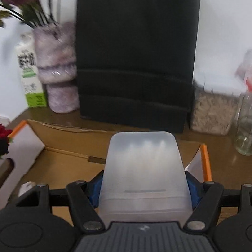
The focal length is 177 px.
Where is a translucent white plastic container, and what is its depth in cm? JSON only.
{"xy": [145, 174], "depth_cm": 10.6}
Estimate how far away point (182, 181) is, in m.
0.103
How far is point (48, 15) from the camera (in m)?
0.288
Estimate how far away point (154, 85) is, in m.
0.352
